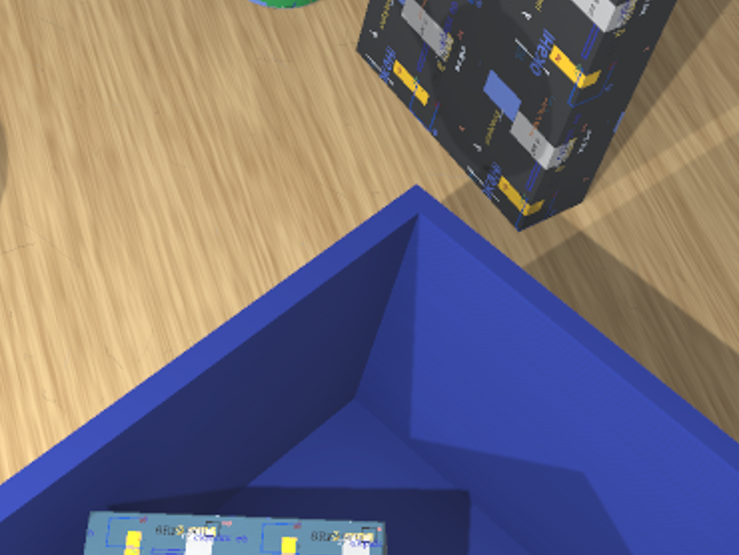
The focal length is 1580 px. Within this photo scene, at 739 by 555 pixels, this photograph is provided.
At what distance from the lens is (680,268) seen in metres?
1.028

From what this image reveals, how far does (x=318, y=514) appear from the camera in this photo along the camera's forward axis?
85.8 cm

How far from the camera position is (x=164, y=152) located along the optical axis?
3.282ft

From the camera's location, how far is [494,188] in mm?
1022

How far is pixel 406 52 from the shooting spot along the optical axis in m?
1.045

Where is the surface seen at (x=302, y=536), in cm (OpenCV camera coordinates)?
(-2.9, 11.0, 67.3)

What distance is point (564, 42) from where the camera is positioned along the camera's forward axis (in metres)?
0.914

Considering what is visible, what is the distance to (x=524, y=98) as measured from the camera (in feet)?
3.158

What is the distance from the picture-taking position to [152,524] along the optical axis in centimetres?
67.8

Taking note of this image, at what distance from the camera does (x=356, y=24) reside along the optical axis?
111.1 centimetres
